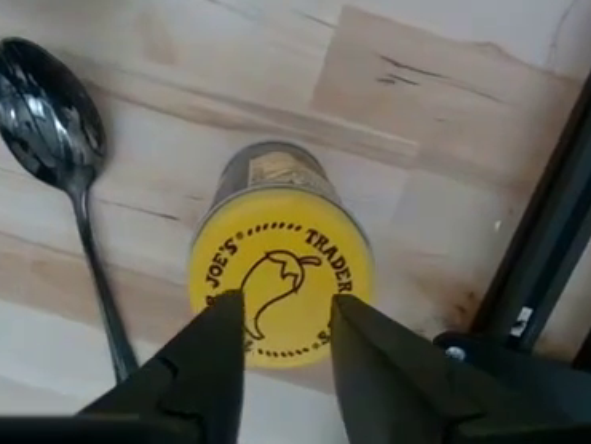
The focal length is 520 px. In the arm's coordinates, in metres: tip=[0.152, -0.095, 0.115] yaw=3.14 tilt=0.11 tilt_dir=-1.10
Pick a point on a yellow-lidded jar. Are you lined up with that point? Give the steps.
Yellow-lidded jar: pixel (281, 275)
Where the gripper would land: (288, 275)
Gap right in the picture ≈ -0.002 m
Gap up in the picture ≈ 0.000 m
Picture right, in the arm's axes = (cos(yaw), sin(yaw)) = (cos(3.14), sin(3.14)) = (-1.000, 0.002)
Picture up, in the arm's axes = (-sin(yaw), cos(yaw)) = (-0.002, -1.000)
Move = gap right × picture right + gap up × picture up = -0.002 × (-1.000, 0.002) + 0.000 × (-0.002, -1.000) = (0.002, 0.000) m
Target = tip + move = (0.152, -0.095) + (0.002, 0.000) = (0.154, -0.095) m
Distance to move = √(0.002² + 0.000²) = 0.002 m
Lined up (within 0.02 m)? 0.002 < 0.02, so yes
